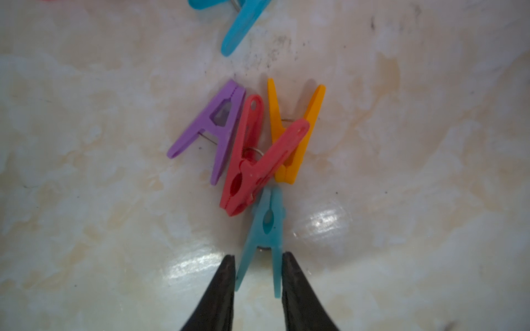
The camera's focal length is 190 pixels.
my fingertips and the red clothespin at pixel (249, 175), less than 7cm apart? yes
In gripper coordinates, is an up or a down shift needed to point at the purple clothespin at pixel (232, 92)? up
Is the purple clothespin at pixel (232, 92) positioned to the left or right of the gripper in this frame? left
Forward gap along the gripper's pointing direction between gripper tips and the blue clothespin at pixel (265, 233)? approx. 0.8cm
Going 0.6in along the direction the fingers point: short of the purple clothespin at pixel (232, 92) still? yes
